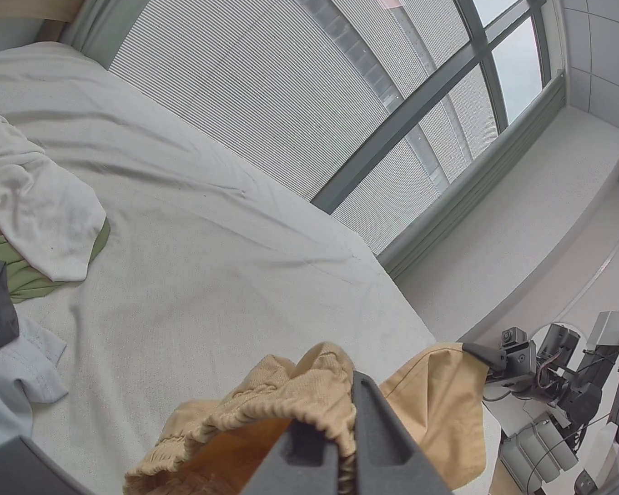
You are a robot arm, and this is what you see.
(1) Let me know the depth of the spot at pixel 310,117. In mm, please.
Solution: 1181 mm
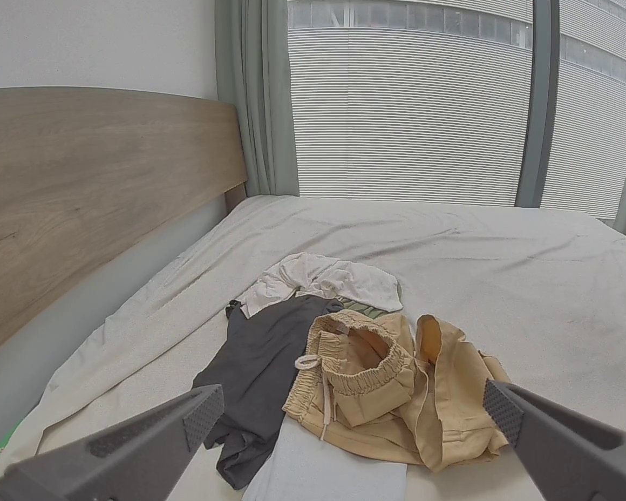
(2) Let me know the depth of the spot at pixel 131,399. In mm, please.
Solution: 361 mm
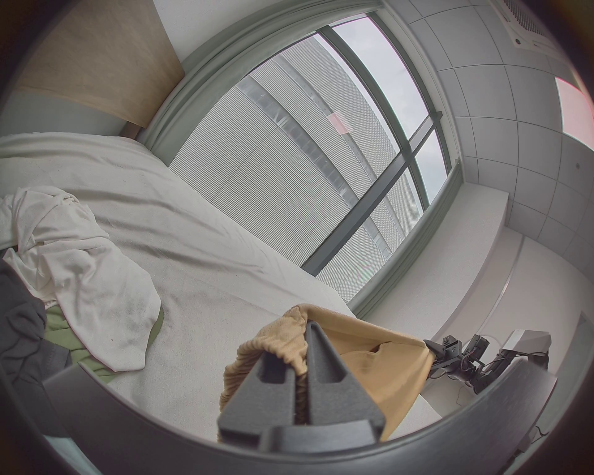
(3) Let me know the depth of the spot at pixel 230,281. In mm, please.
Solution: 416 mm
